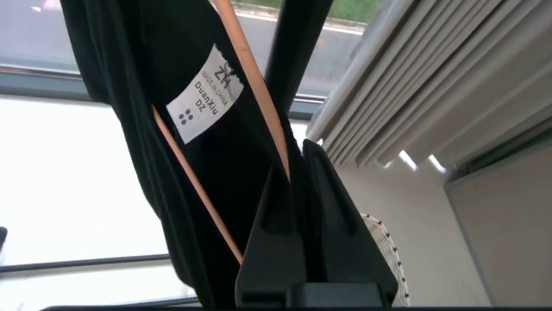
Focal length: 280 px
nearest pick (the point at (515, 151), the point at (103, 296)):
The point at (103, 296).
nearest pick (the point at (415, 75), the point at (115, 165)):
The point at (415, 75).
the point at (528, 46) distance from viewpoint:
34in.
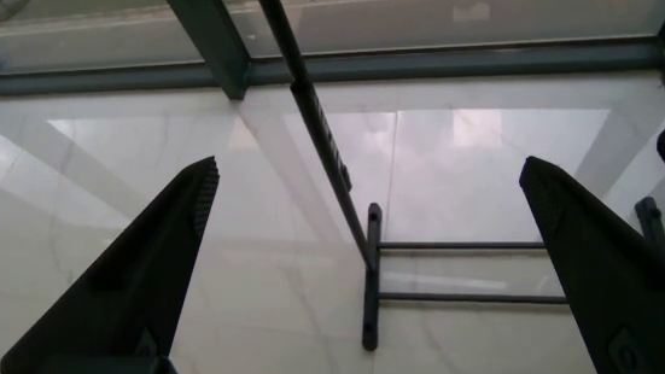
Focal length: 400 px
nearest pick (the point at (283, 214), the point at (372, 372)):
The point at (372, 372).
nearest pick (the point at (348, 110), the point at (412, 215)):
The point at (412, 215).
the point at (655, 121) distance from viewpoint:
43in.
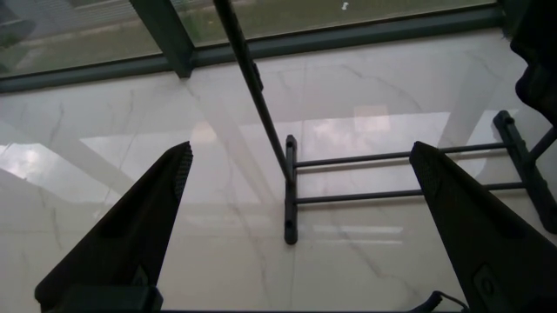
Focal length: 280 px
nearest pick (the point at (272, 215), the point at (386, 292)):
The point at (386, 292).
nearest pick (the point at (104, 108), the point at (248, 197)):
The point at (248, 197).
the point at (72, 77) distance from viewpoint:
60in.
